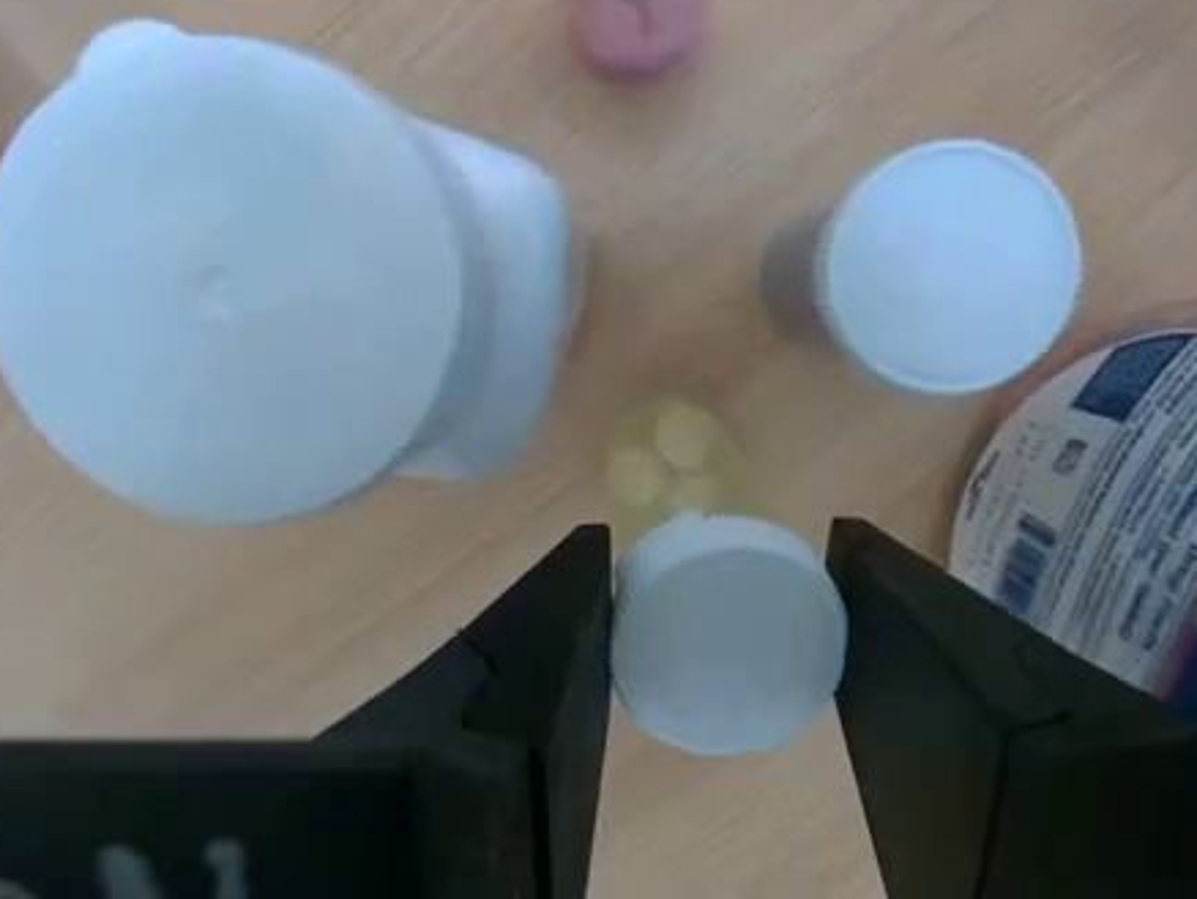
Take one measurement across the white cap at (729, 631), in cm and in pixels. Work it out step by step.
Physical size ~ 2.5 cm
Opposite edges: (729, 517), (729, 752)
Apparent size = 752 - 517 = 235 px
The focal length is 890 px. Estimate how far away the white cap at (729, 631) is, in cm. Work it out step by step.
Depth = focal length * physical size / apparent size = 890 * 2.5 / 235 = 9.5 cm
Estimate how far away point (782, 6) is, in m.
0.15
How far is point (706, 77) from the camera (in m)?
0.15
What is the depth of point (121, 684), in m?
0.17
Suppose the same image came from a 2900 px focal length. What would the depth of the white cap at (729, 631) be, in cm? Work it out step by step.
Depth = focal length * physical size / apparent size = 2900 * 2.5 / 235 = 30.9 cm
